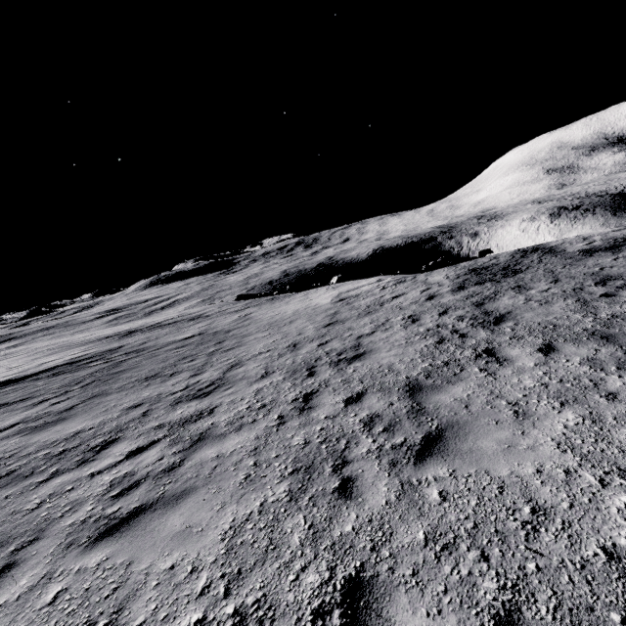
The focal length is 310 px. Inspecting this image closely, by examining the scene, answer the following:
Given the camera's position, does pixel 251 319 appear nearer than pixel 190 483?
No

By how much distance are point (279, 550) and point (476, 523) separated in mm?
1992

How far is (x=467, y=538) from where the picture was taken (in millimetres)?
2949

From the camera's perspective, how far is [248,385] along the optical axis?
26.3 ft

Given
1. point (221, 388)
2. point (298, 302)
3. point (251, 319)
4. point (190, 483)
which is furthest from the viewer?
point (298, 302)

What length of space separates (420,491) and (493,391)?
2.75 m

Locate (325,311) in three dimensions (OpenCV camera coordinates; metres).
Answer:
(0.59, -0.07, 15.12)

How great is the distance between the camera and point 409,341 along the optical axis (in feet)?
28.8

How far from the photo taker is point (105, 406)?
845cm

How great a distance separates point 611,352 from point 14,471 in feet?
37.3

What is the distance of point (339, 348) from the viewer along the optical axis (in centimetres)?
940

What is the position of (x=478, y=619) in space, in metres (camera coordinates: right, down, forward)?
(1.23, 2.27, 2.31)

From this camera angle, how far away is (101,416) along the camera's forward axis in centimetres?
783

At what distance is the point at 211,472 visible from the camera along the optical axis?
4.70 m

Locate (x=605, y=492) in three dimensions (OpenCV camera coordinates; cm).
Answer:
(294, 180, 314)

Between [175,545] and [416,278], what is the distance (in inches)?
652

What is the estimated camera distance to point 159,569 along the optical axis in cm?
324

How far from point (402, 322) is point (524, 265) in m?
7.76

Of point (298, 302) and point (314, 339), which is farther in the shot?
point (298, 302)

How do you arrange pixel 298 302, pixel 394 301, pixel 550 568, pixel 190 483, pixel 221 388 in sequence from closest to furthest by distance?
pixel 550 568
pixel 190 483
pixel 221 388
pixel 394 301
pixel 298 302

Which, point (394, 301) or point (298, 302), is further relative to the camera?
point (298, 302)

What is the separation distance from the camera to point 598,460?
356 cm

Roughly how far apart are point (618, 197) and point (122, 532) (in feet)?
374
